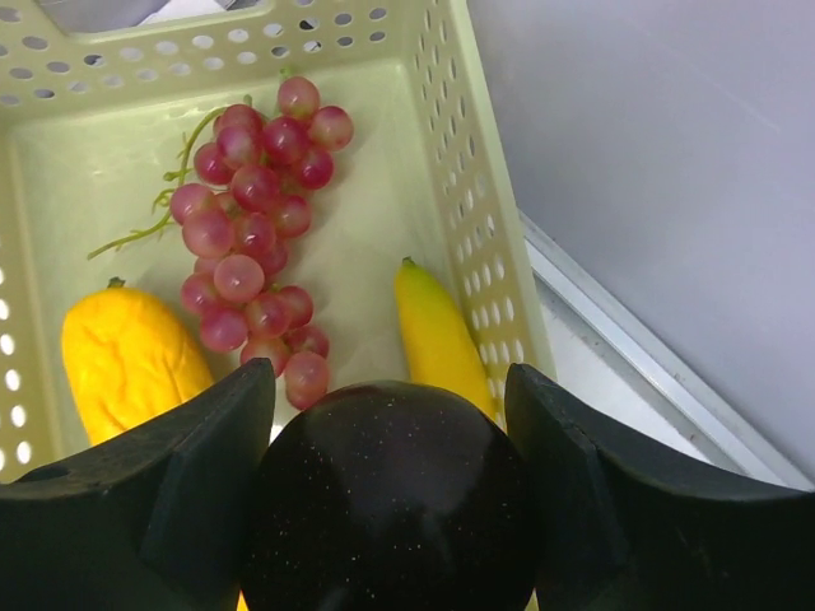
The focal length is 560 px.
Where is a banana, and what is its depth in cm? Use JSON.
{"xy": [437, 337], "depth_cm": 22.6}
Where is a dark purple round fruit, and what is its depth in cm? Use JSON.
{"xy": [386, 509], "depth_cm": 9.2}
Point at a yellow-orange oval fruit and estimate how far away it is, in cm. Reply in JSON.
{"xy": [133, 357], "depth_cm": 20.4}
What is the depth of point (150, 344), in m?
0.207
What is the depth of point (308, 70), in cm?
26.1
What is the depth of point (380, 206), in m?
0.260
